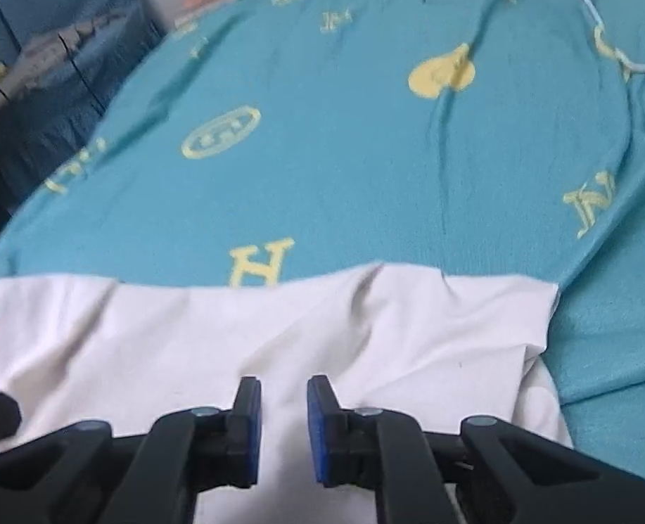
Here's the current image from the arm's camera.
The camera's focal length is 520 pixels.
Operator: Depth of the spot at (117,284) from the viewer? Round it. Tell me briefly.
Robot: 28 cm or so.
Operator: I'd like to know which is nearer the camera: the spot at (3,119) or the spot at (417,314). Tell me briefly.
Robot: Closer: the spot at (417,314)
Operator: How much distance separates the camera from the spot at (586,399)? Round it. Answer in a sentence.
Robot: Its depth is about 19 cm.
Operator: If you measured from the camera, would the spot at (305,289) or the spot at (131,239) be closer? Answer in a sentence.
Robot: The spot at (305,289) sits closer.
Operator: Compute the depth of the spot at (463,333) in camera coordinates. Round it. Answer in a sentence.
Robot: It's roughly 20 cm from the lens.
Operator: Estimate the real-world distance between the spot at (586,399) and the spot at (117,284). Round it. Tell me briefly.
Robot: Around 25 cm, point to point.
